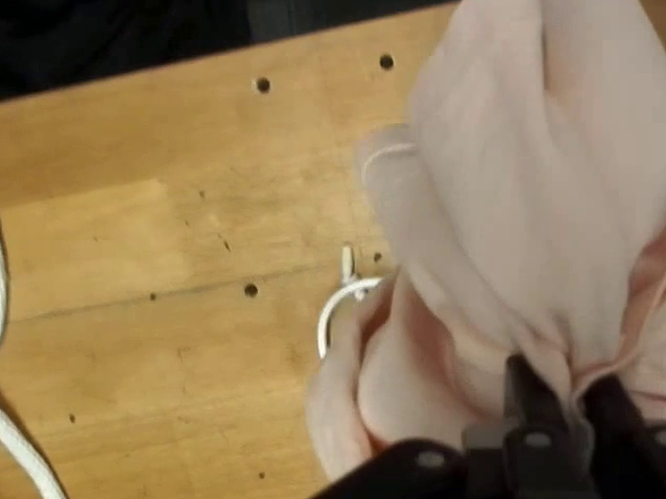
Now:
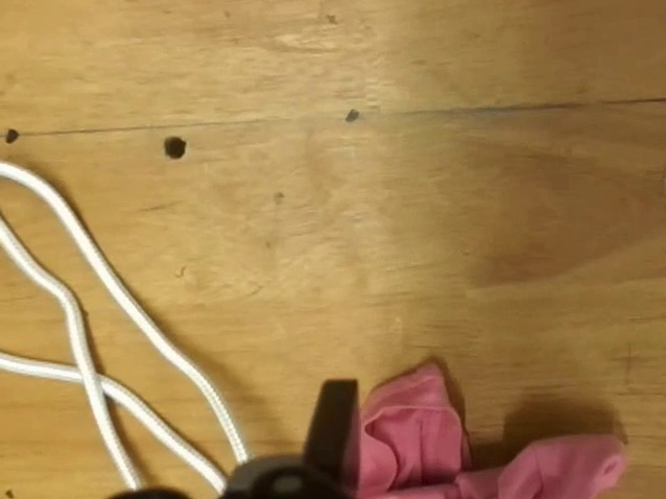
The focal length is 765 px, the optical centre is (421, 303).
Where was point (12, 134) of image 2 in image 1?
[377, 255]
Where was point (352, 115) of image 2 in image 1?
hidden
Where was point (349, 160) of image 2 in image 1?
hidden
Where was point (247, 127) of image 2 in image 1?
hidden
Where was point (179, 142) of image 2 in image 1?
hidden
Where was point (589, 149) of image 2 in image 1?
out of view
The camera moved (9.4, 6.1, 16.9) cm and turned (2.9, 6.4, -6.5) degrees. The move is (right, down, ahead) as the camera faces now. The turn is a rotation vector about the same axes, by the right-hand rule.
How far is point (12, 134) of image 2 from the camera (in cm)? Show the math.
In image 1: (377, 255)
Lens distortion: small
Without the rotation = (377, 255) rotated by (-2.9, -6.4, 6.5) degrees = (294, 284)
Parallax in x = 294 - 12 = 282 px
Pixels from centre = 294 - 421 = -127 px
Depth = (focal length * move right - pixels from centre * move ahead) / parallax = (765 * 9.4 - (-127) * 16.9) / 282 = (7191 - (-2146.3)) / 282 = 9337.3 / 282 = 33.1 cm
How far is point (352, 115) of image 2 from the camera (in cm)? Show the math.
In image 1: hidden, so can't triangulate
Depth by eye ≈ 32.6 cm
